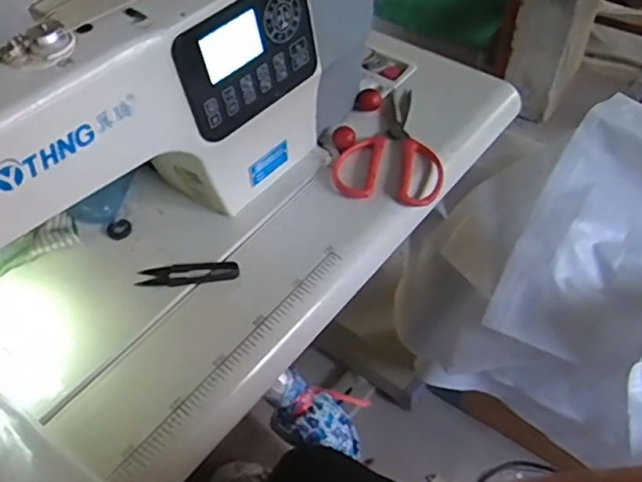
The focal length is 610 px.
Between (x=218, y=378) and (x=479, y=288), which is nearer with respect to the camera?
(x=218, y=378)

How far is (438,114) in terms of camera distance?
84.1 centimetres

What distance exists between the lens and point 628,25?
70.20 inches

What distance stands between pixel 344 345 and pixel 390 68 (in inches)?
27.53

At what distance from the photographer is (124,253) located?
0.62 meters

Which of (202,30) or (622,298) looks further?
(622,298)

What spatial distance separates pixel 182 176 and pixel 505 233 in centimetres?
49.1

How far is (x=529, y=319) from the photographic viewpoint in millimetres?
789

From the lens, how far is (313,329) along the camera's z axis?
0.57 meters

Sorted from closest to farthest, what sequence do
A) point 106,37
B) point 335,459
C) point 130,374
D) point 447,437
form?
point 106,37
point 130,374
point 335,459
point 447,437

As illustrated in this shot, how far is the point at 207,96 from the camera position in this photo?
522 mm

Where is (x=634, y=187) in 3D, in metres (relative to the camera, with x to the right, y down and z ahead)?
(0.409, -0.070, 0.799)

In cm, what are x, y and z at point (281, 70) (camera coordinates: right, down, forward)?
(-3.7, -16.1, 57.5)

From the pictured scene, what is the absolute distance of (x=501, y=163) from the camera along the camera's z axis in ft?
3.21

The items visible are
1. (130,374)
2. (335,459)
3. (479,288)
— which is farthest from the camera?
(479,288)

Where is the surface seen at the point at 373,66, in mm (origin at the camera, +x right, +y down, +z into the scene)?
(69, -233, 815)

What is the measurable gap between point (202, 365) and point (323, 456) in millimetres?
262

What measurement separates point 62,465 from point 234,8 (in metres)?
0.39

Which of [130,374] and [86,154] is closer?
[86,154]

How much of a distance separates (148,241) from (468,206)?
47.7cm

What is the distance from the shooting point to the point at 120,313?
1.873 ft

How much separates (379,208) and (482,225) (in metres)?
0.30

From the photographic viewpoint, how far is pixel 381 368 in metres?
1.29
